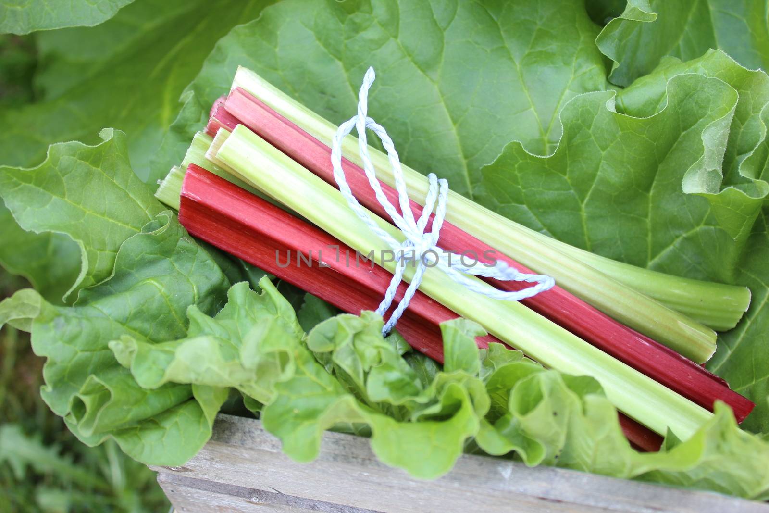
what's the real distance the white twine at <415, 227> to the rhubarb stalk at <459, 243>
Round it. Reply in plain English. The distance of the white twine at <415, 227> from the rhubarb stalk at <459, 243> is about 3 cm.
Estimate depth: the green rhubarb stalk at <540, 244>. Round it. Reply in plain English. From the lens, the green rhubarb stalk at <540, 244> is about 45 cm away.
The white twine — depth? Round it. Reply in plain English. Seen from the camera, the white twine lies at a depth of 42 cm.
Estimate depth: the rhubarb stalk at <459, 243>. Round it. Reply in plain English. From the viewpoint of this photo, the rhubarb stalk at <459, 243> is 44 cm away.
